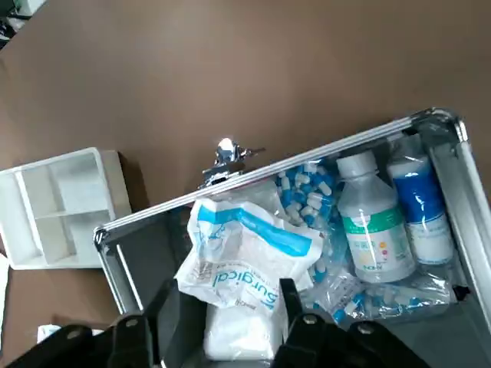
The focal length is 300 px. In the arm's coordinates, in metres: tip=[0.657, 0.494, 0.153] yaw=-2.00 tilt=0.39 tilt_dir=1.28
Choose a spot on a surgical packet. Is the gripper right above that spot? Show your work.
Surgical packet: pixel (242, 261)
Spot straight below the gripper: (263, 253)
Gap right in the picture ≈ -0.017 m
Gap up in the picture ≈ -0.009 m
Picture right, in the arm's axes = (cos(yaw), sin(yaw)) = (cos(-2.00), sin(-2.00)) = (-0.416, -0.909)
Picture up, in the arm's axes = (-sin(yaw), cos(yaw)) = (0.909, -0.416)
Move = gap right × picture right + gap up × picture up = -0.017 × (-0.416, -0.909) + (-0.009) × (0.909, -0.416) = (-0.001, 0.019) m
New position = tip + move = (0.657, 0.494) + (-0.001, 0.019) = (0.656, 0.513) m
Distance to move = √((-0.001)² + 0.019²) = 0.019 m
Lined up (within 0.02 m)? 0.019 < 0.02, so yes
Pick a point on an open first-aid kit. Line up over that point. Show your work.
Open first-aid kit: pixel (430, 123)
Spot straight below the gripper: (263, 253)
Gap right in the picture ≈ 0.088 m
Gap up in the picture ≈ 0.084 m
Picture right, in the arm's axes = (cos(yaw), sin(yaw)) = (cos(-2.00), sin(-2.00)) = (-0.416, -0.909)
Picture up, in the arm's axes = (-sin(yaw), cos(yaw)) = (0.909, -0.416)
Move = gap right × picture right + gap up × picture up = 0.088 × (-0.416, -0.909) + 0.084 × (0.909, -0.416) = (0.040, -0.115) m
New position = tip + move = (0.657, 0.494) + (0.040, -0.115) = (0.697, 0.379) m
Distance to move = √(0.040² + (-0.115)²) = 0.122 m
Lined up to begin with (within 0.02 m)? 0.122 ≥ 0.02, so no
